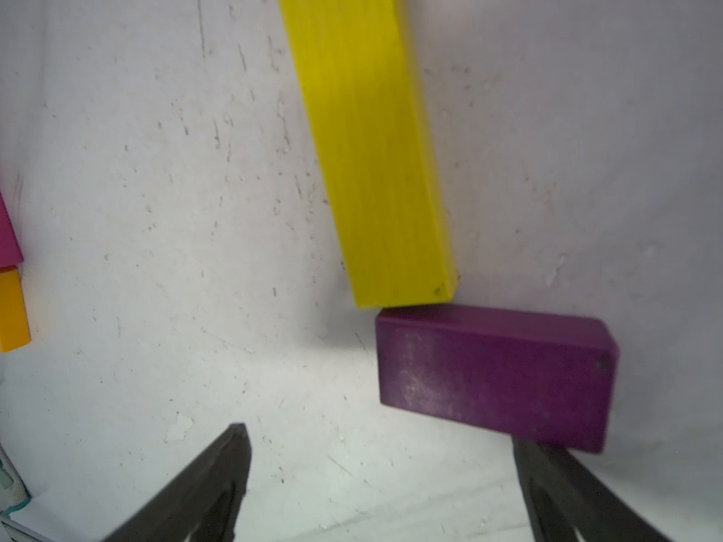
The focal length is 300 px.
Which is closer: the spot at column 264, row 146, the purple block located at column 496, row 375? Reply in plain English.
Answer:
In the comparison between the spot at column 264, row 146 and the purple block located at column 496, row 375, the closer to the camera is the purple block located at column 496, row 375.
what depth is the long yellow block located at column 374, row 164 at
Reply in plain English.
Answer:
The camera sees the long yellow block located at column 374, row 164 at a depth of 7.7cm.
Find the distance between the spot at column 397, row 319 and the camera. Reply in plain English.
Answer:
In camera coordinates, the spot at column 397, row 319 has a depth of 8.8cm.
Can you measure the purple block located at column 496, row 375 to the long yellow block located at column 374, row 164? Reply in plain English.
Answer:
A string stretched from the purple block located at column 496, row 375 to the long yellow block located at column 374, row 164 would measure 6.0cm.
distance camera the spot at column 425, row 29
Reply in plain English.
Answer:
The spot at column 425, row 29 has a depth from the camera of 7.7cm.
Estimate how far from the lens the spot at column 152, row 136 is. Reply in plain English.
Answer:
In camera coordinates, the spot at column 152, row 136 has a depth of 12.8cm.
